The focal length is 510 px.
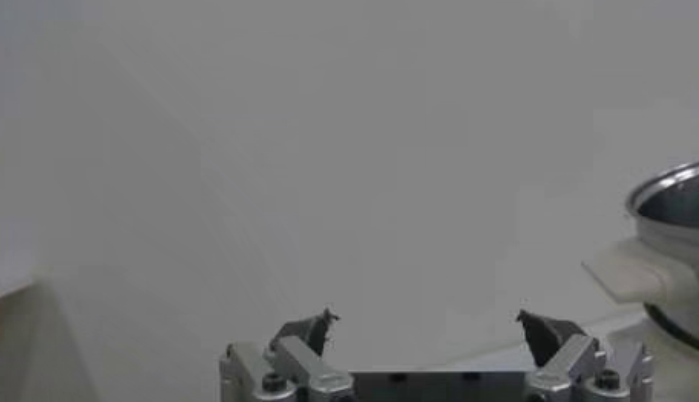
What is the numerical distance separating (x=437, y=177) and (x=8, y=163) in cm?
54.8

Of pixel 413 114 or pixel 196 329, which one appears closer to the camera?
pixel 413 114

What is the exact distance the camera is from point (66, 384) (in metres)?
0.738

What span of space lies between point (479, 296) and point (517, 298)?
0.173 ft

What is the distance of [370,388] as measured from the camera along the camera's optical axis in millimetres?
168

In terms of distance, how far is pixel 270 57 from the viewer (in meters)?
0.633

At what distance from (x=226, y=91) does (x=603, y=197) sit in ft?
1.646

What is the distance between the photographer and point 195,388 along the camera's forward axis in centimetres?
72.6

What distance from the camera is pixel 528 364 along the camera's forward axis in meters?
0.602

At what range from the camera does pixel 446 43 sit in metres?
0.613

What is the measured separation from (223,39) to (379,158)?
0.240m

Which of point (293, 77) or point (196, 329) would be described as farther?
point (196, 329)

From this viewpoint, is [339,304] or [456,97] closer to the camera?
[456,97]

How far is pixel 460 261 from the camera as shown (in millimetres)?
663

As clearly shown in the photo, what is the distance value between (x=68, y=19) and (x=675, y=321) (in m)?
0.710

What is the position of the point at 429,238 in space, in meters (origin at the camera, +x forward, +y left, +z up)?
(0.660, -0.107, -0.050)

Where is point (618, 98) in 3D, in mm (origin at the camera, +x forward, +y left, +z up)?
(607, -341, 129)

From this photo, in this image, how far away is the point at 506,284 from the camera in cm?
66.4

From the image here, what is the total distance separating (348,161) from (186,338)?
1.085 feet

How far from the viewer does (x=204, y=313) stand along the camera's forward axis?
702mm

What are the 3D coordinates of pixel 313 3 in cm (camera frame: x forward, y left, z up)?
(61.8, 4.2, 23.8)
